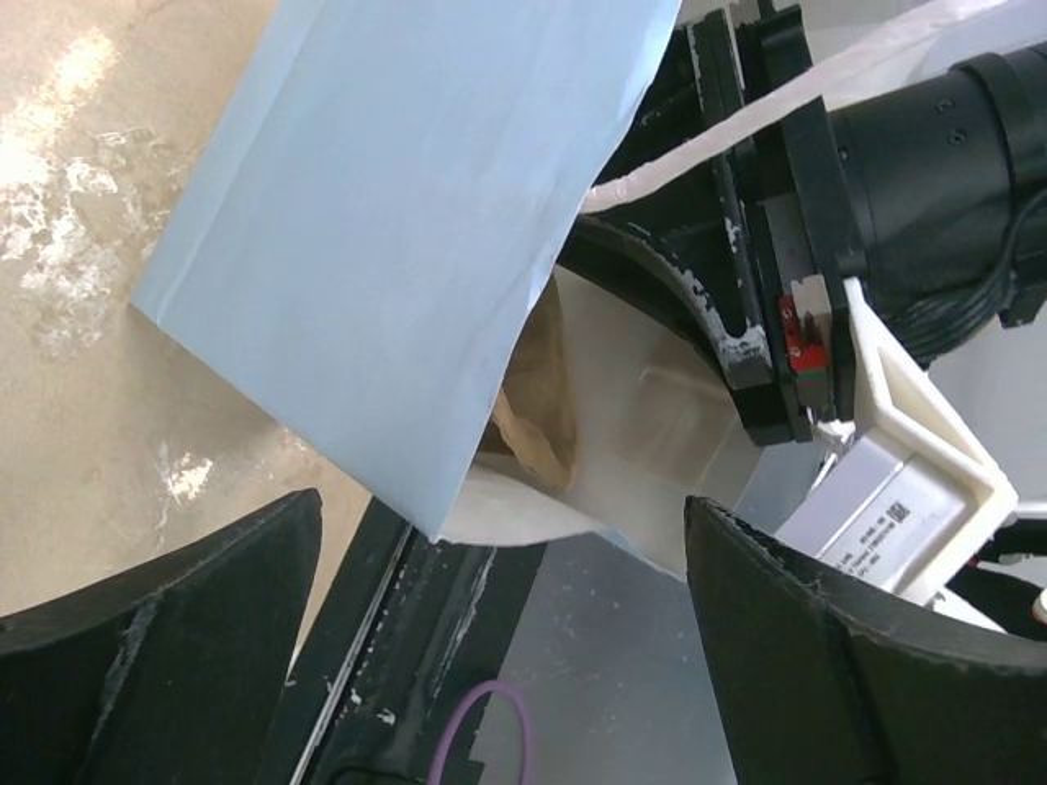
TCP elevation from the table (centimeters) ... 25.5
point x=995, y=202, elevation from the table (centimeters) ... 33.3
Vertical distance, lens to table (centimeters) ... 37.3
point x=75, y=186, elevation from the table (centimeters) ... 0.0
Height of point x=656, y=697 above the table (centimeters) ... 0.0
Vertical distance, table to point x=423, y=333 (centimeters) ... 22.9
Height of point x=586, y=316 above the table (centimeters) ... 19.6
